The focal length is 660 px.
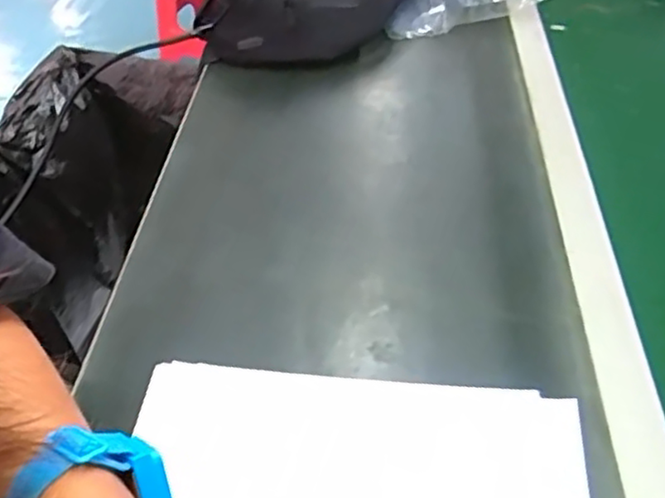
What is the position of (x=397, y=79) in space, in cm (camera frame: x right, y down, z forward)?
(6.2, -16.0, 60.4)

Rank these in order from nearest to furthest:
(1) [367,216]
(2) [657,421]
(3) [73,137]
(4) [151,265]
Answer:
(2) [657,421], (4) [151,265], (1) [367,216], (3) [73,137]

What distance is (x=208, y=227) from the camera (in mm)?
501

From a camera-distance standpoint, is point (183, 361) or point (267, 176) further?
point (267, 176)

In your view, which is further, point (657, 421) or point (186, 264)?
point (186, 264)

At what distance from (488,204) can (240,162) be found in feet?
0.699

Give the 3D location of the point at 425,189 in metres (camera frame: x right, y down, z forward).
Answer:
(0.073, -0.047, 0.511)

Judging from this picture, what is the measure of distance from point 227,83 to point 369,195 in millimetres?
196

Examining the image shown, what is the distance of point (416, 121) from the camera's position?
56.3 cm

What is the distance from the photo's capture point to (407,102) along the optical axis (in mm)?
581

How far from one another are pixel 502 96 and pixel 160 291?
34.8 cm

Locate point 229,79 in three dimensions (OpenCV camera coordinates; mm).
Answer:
(-97, -160, 616)

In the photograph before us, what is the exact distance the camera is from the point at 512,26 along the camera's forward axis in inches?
26.82

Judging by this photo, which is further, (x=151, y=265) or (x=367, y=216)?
(x=367, y=216)

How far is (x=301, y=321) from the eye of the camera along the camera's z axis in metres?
0.429

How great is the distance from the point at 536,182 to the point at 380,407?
0.219 m

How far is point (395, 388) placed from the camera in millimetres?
388

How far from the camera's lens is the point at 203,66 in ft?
2.040

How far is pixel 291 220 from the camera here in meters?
0.511

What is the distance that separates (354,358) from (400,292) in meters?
0.065

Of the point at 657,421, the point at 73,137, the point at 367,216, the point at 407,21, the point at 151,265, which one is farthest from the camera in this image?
the point at 73,137

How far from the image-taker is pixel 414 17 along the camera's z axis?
68.5 centimetres

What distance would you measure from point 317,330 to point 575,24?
520mm
